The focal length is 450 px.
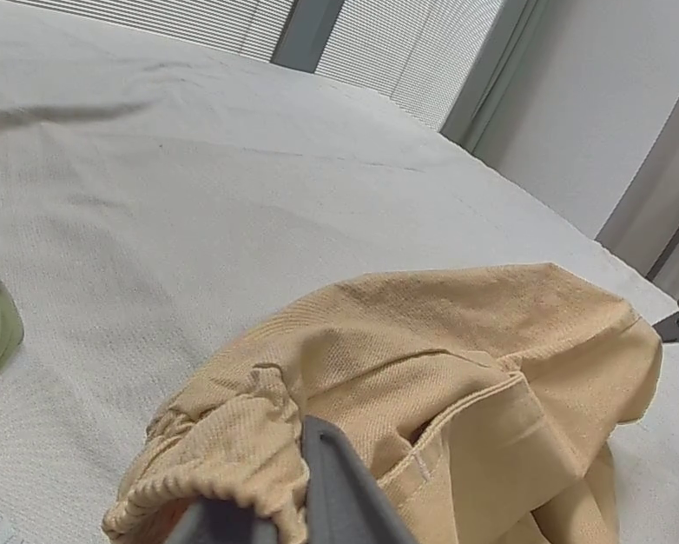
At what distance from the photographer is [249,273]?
36.7 cm

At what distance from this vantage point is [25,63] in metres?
0.482

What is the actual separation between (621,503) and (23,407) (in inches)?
17.15

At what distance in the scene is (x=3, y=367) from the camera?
197 mm

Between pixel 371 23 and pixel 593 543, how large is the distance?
1.634 m

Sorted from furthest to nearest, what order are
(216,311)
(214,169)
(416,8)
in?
(416,8) → (214,169) → (216,311)

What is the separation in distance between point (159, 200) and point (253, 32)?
1.156 m

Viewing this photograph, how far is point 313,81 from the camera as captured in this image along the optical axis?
1276mm

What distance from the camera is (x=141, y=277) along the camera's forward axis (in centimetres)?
30.0

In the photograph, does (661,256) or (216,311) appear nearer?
(216,311)

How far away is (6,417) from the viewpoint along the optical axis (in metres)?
0.181

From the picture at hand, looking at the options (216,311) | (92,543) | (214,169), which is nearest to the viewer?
(92,543)

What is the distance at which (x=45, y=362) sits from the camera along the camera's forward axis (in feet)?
0.703

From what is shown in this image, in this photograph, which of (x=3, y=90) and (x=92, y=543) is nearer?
(x=92, y=543)

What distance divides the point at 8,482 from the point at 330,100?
1120mm

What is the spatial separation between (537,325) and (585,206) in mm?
1857

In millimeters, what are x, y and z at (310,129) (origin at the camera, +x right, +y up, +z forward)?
(-51, 259, 795)

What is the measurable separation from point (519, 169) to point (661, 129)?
2.155 feet

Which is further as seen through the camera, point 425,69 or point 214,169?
point 425,69

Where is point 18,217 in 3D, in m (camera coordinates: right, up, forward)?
(-0.234, 0.032, 0.277)

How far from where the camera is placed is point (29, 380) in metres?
0.201

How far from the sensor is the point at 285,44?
139.7 cm

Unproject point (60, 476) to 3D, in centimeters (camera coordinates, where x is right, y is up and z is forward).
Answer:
(-12.3, -9.9, 17.6)
